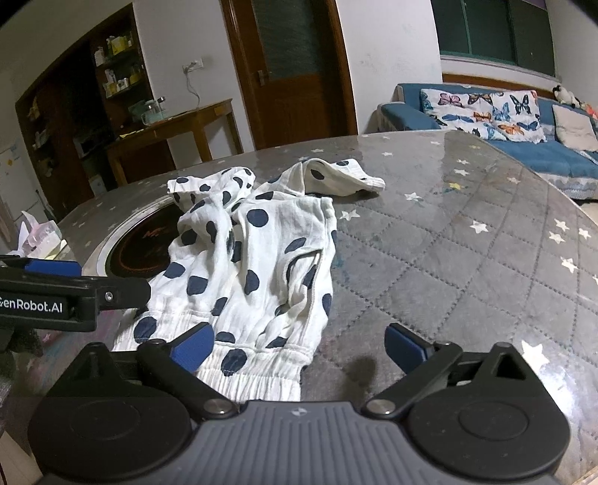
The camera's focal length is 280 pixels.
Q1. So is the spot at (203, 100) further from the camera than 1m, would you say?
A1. Yes

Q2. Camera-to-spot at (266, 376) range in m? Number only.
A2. 0.15

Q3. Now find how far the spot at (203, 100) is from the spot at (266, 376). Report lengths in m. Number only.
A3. 2.37

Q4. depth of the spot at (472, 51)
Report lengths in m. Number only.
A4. 1.83

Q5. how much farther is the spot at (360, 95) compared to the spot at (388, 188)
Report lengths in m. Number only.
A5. 1.49

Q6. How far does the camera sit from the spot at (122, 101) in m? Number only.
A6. 2.02

